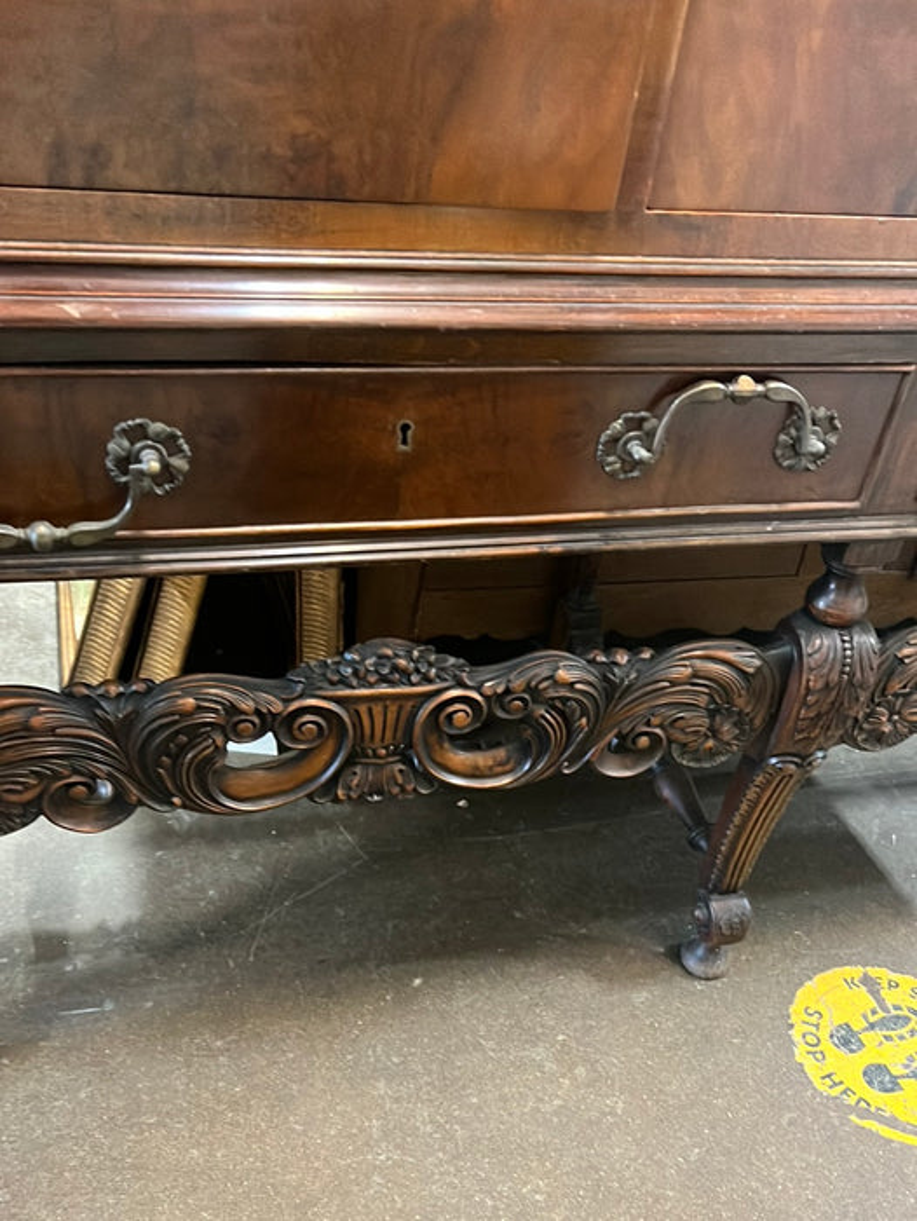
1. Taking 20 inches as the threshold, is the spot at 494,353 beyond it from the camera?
yes
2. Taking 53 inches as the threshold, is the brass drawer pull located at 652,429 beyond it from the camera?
no
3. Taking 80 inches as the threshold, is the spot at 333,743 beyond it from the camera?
no
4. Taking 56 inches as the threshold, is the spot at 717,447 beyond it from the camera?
no
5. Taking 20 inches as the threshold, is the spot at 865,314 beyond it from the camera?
yes
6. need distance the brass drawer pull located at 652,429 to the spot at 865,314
152 millimeters
